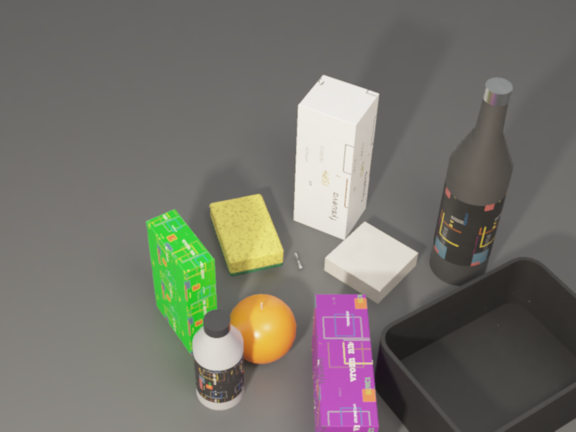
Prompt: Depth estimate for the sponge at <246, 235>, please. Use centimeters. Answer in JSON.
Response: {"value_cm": 124.3}

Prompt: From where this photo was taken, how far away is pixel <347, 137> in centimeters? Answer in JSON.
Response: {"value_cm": 115.4}

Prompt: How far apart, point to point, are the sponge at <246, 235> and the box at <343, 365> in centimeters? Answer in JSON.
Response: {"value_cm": 28.8}

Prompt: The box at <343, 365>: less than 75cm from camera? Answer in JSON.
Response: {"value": false}

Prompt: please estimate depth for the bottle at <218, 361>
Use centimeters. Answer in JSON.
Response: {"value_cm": 102.3}

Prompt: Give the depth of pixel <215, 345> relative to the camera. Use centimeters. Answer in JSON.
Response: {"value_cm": 101.7}

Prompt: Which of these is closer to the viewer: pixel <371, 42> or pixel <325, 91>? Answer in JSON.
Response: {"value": "pixel <325, 91>"}

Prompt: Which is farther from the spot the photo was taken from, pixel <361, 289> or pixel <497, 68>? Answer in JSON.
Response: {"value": "pixel <497, 68>"}

